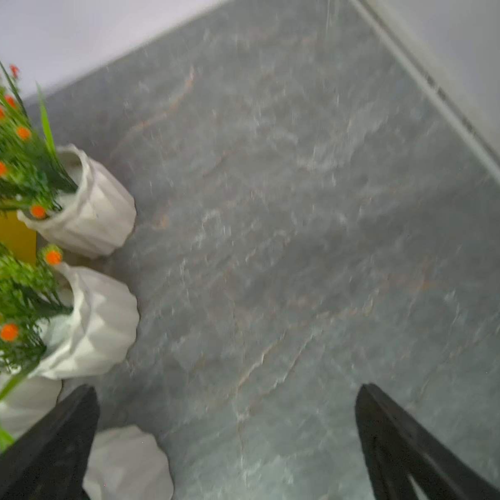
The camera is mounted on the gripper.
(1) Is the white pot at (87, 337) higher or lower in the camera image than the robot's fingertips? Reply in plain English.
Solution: The white pot at (87, 337) is higher in the camera image.
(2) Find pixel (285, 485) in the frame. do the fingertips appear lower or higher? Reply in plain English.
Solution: The fingertips are higher in the frame.
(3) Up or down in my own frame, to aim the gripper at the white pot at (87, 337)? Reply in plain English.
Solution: In the gripper's frame, pointing straight at the white pot at (87, 337) requires the gripper to move down.
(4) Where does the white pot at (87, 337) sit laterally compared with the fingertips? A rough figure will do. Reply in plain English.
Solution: Compared with the fingertips, the white pot at (87, 337) sits off to the side by 11 centimetres left.
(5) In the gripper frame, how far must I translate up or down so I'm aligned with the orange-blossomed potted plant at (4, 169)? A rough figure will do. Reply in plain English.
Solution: The up/down move of the end effector in its own frame that lines it up with the orange-blossomed potted plant at (4, 169) is 5 centimetres up.
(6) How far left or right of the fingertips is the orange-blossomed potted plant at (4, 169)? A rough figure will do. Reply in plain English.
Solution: With respect to the gripper tips, the lateral displacement of the orange-blossomed potted plant at (4, 169) is 14 centimetres left.
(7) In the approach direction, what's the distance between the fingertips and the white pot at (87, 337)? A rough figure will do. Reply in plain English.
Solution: The approach depth from the fingertips to the white pot at (87, 337) is about 11 centimetres.
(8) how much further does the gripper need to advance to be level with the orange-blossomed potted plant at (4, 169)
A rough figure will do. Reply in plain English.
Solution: Along where the gripper points, the separation between its tips and the orange-blossomed potted plant at (4, 169) is 12 centimetres.
